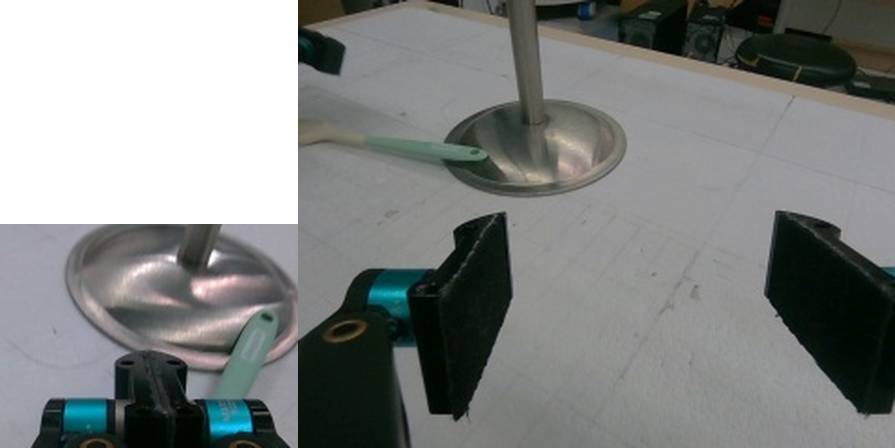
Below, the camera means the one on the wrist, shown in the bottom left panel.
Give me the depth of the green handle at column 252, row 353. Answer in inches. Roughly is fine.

The camera is 8 inches from the green handle at column 252, row 353.

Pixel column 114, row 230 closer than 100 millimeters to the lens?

Nope.

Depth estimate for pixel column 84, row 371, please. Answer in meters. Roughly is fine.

Pixel column 84, row 371 sits about 0.18 meters away.

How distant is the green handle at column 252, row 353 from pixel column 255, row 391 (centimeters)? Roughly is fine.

It's about 2 centimeters.

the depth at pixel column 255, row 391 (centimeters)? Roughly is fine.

20 centimeters or so.

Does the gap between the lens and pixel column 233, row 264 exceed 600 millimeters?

Nope.

